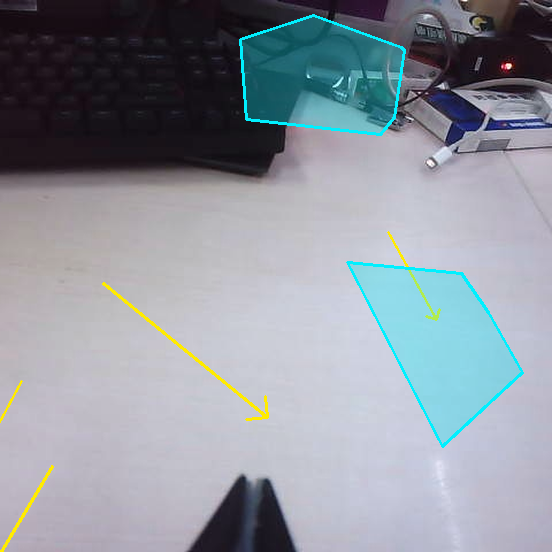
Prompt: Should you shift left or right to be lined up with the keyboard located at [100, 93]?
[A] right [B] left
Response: B

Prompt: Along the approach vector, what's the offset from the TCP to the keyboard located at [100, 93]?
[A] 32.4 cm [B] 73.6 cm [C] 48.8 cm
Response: A

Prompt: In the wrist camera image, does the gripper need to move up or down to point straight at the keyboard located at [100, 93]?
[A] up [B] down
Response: A

